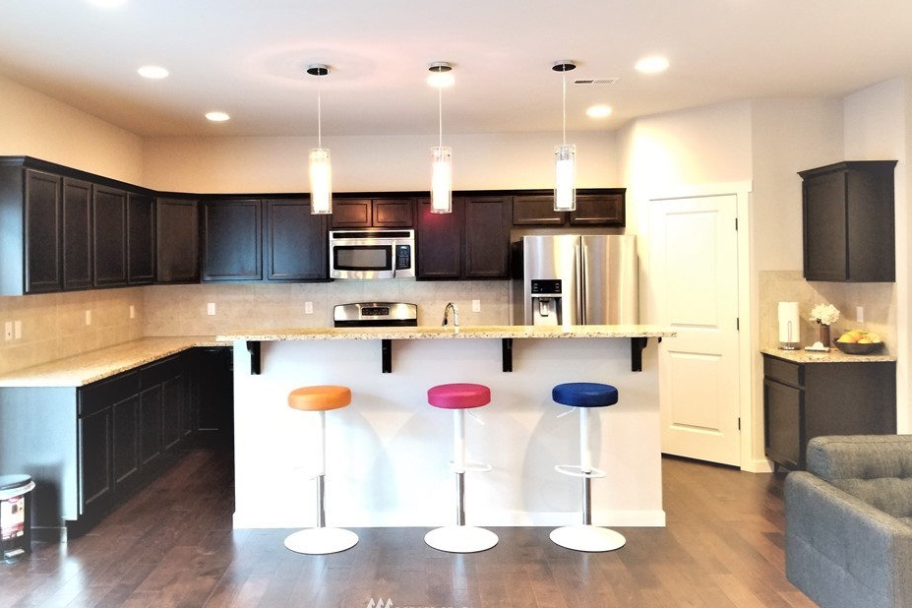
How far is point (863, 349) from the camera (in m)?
5.07
